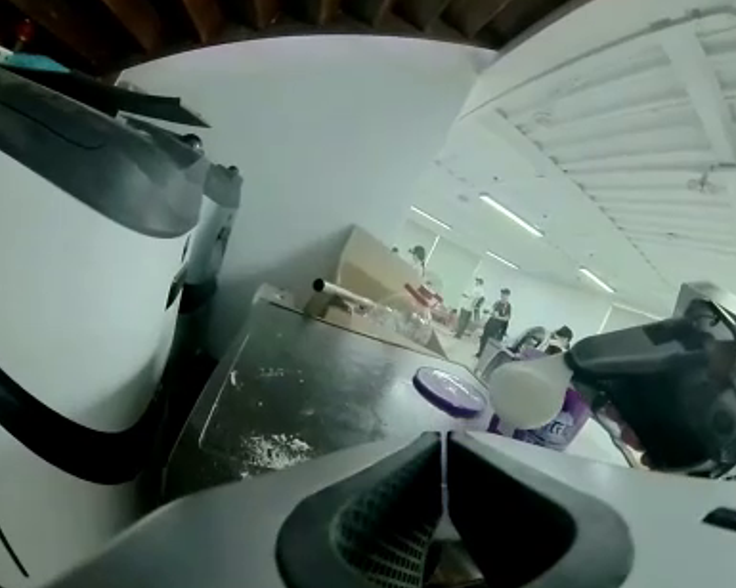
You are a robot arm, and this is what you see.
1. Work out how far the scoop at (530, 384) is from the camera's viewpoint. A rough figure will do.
About 15 cm.
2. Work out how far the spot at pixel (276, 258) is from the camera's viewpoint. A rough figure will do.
About 154 cm.
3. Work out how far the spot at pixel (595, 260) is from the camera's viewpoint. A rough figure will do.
About 376 cm.
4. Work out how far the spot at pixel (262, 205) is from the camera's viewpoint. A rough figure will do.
About 145 cm.
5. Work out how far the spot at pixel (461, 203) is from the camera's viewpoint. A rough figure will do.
About 434 cm.
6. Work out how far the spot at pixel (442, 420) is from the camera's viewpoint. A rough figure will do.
About 44 cm.
